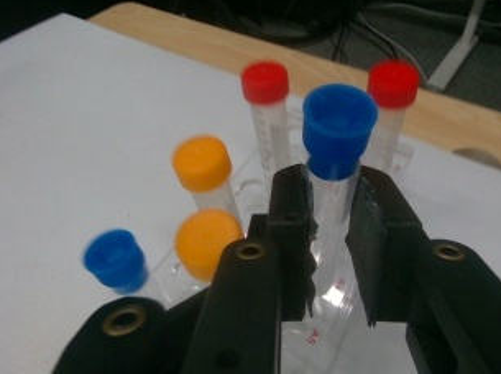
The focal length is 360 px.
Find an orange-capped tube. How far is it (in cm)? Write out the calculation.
Position in the image: (201, 155)
Opposite edges: (180, 183), (229, 175)
Size in pixels = √((229 − 180)² + (183 − 175)²) = 50 px
Actual size ≈ 1.8 cm
Depth = focal length × actual size / size in pixels = 360 × 1.8 / 50 = 13.0 cm
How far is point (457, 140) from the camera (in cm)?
32.6
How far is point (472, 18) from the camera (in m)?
1.392
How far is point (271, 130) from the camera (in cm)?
17.0
